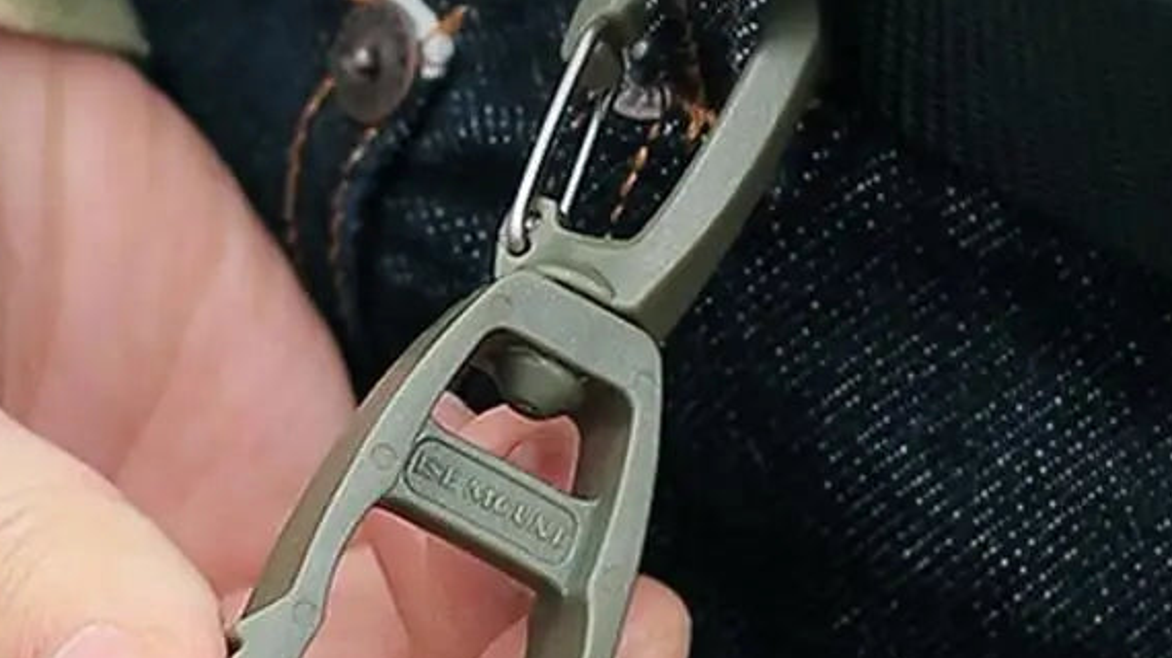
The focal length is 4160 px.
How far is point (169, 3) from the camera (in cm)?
43.2
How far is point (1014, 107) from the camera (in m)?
0.358
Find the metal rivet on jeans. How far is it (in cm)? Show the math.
Pixel: (375, 60)
Edge pixels: (362, 122), (385, 1)
Apparent size = sqrt((385 - 362)^2 + (122 - 1)^2) = 123 px
Actual size: about 1.2 cm
Depth = focal length * actual size / apparent size = 4160 * 1.2 / 123 = 40.6 cm
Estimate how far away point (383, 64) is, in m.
0.398
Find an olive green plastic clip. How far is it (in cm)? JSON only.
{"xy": [506, 523], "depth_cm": 33.8}
